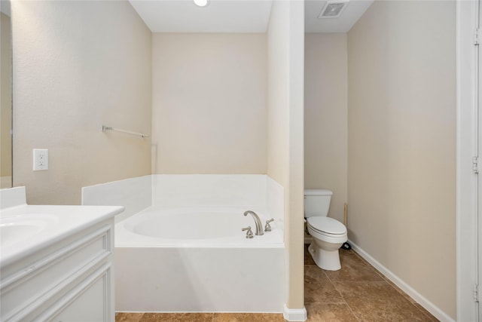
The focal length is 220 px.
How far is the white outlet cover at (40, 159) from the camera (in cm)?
116.5
